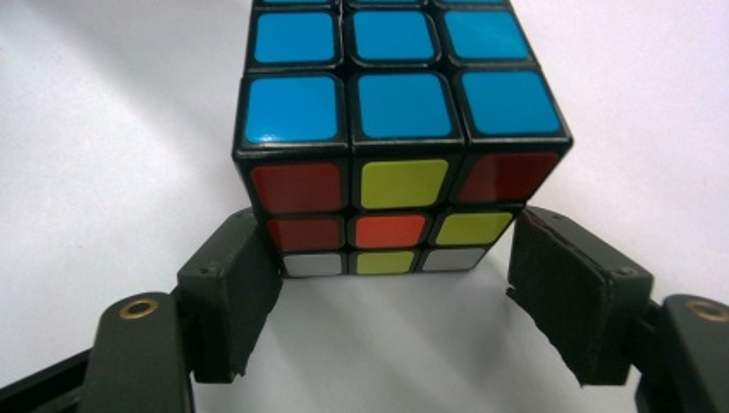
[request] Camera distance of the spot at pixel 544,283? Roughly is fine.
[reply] 8 cm.
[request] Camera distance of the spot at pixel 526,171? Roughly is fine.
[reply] 6 cm.
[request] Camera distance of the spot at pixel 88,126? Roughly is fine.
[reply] 13 cm.
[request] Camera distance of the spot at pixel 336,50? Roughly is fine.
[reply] 7 cm.
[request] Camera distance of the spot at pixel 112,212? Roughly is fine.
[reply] 12 cm.
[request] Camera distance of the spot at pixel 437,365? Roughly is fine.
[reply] 10 cm.
